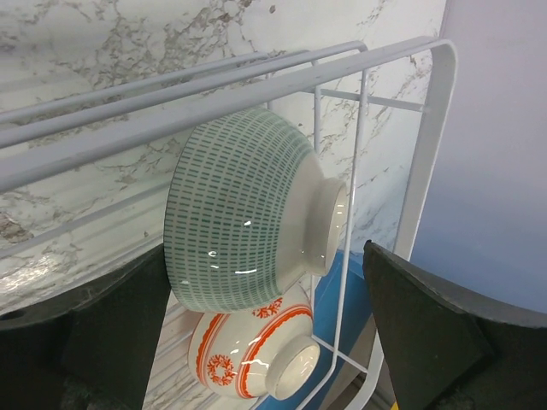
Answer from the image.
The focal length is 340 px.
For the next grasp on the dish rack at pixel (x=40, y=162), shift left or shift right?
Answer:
left
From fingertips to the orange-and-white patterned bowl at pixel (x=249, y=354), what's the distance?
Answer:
about 108 mm
